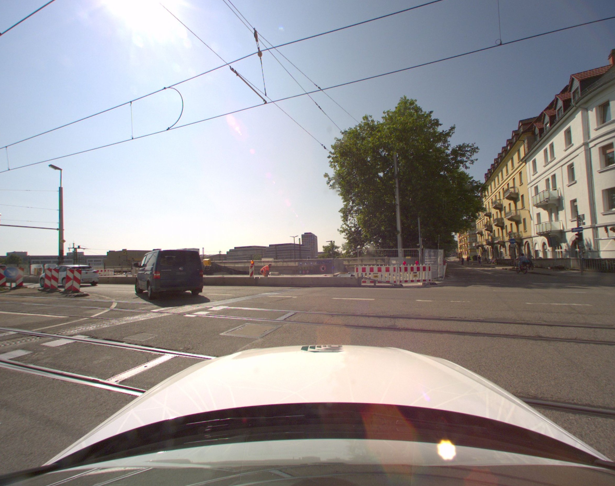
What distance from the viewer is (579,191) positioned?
21963 mm

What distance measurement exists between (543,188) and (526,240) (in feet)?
31.9

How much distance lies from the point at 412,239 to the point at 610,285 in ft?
44.5

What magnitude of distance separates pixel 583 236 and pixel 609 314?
24449mm

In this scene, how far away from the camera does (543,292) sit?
897 cm

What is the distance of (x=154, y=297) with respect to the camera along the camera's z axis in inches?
385

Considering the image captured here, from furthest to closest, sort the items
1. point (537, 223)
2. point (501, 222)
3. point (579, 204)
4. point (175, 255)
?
point (501, 222)
point (537, 223)
point (579, 204)
point (175, 255)

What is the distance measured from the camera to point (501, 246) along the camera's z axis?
4979 centimetres

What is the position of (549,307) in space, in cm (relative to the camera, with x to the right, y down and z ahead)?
(631, 166, 625)

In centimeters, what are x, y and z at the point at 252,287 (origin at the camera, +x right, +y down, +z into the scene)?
(-302, 242, 1413)

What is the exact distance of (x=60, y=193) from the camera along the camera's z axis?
2897 centimetres

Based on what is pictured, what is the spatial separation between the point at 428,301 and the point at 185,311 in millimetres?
7300

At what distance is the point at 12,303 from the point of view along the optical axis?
9967 millimetres

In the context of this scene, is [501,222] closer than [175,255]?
No

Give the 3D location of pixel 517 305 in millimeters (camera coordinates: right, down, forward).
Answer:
(5874, 1711, 6737)

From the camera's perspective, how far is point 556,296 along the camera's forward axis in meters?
7.89

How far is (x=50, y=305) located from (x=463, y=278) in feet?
67.8

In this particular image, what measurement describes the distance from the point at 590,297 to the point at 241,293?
40.3 ft

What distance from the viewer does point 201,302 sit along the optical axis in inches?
360

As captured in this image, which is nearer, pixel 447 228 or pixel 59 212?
pixel 447 228

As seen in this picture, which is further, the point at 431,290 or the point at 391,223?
the point at 391,223

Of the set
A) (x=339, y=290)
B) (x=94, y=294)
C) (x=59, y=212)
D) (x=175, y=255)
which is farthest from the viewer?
(x=59, y=212)

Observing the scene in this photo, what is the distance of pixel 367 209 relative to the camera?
22.5 meters
